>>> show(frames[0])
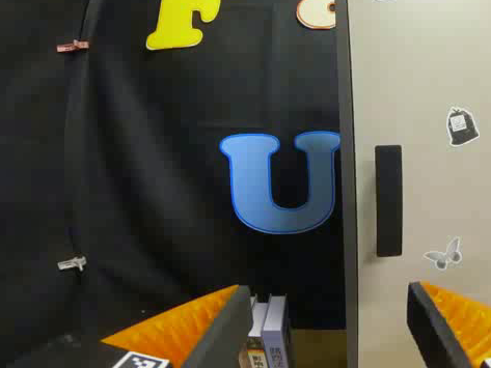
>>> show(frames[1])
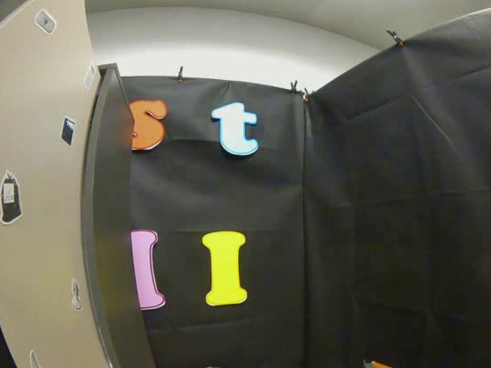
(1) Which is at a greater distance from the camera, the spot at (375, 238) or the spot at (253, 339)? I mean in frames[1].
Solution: The spot at (253, 339).
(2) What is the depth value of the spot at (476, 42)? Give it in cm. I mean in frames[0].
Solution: 29.7 centimetres.
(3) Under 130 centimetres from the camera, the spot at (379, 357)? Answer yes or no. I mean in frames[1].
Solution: Yes.
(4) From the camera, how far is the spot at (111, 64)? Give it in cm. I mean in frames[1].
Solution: 46.2 centimetres.
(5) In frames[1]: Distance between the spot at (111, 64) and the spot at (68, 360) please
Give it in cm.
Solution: 53.4 centimetres.
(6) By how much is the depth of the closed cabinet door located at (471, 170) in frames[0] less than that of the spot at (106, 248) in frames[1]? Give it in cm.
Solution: 10.0 centimetres.
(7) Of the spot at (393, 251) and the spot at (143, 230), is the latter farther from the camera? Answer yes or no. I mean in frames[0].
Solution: Yes.
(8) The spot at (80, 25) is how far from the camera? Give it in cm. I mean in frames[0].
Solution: 88.0 centimetres.
